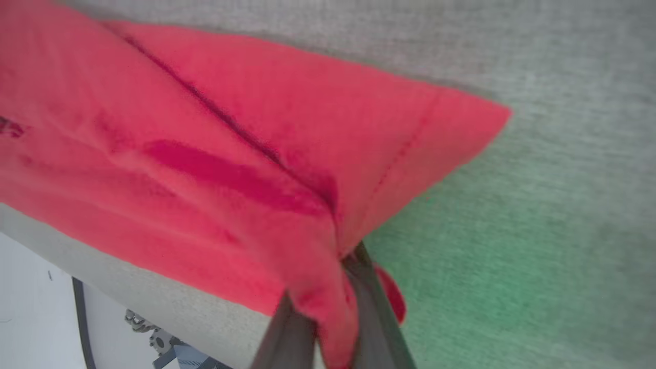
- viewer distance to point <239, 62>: 9.4 centimeters
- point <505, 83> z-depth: 7.3 centimeters
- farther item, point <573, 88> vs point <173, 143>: point <173, 143>
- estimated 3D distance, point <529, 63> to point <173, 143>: 13.2 centimeters
